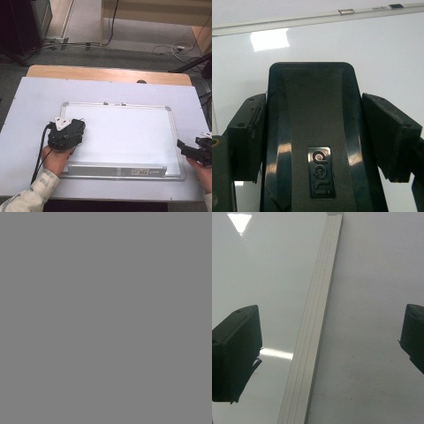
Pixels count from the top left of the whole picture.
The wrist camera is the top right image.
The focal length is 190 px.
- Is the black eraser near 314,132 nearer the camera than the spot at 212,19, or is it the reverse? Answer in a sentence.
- In the depth comparison of the black eraser near 314,132 and the spot at 212,19, the closer one is the black eraser near 314,132.
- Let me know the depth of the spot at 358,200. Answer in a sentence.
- The spot at 358,200 appears at a camera distance of 2.8 inches.
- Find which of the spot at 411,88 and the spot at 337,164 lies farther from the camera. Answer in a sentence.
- Of the two, the spot at 411,88 and the spot at 337,164, the farther is the spot at 411,88.
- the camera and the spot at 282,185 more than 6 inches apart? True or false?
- false
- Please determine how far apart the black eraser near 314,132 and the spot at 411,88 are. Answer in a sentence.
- The black eraser near 314,132 and the spot at 411,88 sit about 5.5 inches from each other.
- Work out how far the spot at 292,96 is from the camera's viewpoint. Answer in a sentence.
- Along the camera's viewing axis, the spot at 292,96 is 3.6 inches out.
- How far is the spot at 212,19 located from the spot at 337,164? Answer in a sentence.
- From the spot at 212,19 to the spot at 337,164 it is 8.3 inches.
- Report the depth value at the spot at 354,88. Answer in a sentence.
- The spot at 354,88 appears at a camera distance of 4.0 inches.
